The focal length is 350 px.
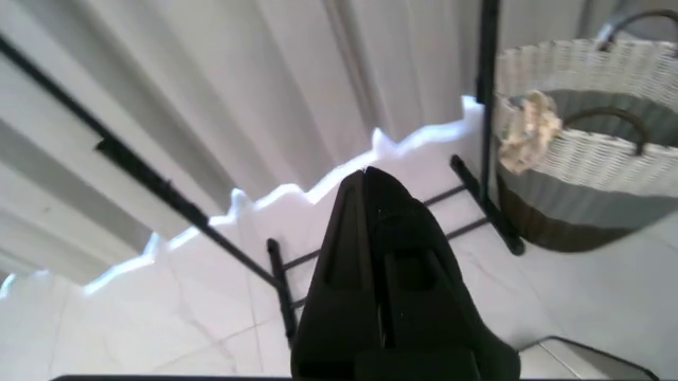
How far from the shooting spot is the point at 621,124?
893 mm

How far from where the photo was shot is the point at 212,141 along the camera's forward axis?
1147 millimetres

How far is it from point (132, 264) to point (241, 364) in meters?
0.671

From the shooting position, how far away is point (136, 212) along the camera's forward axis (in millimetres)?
1260

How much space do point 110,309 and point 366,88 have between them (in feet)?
4.145

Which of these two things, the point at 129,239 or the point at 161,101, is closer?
the point at 161,101

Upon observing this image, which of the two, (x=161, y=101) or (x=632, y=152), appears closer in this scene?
(x=632, y=152)

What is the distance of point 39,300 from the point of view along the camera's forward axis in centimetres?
140.8

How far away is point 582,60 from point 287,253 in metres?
1.024

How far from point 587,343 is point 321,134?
3.226 feet

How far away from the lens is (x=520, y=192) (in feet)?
2.921

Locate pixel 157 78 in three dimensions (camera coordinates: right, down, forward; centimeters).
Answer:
(-51.3, -33.1, 97.6)

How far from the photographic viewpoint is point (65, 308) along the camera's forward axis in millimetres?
1355

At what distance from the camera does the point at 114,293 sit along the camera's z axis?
4.361 ft

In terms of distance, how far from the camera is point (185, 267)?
1.308m

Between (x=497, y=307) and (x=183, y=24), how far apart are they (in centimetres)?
113.6

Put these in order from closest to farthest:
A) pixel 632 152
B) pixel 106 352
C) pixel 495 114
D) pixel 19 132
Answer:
pixel 632 152 < pixel 495 114 < pixel 19 132 < pixel 106 352

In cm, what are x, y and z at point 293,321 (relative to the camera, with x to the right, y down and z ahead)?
(-12.8, 39.0, 104.8)

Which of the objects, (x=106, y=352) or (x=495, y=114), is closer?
(x=495, y=114)

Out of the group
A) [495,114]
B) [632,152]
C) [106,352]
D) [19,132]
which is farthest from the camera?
[106,352]

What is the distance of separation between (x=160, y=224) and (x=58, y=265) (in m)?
0.413

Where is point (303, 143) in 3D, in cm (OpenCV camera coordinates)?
(-11.8, -18.2, 124.6)

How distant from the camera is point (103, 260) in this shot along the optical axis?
4.474 ft
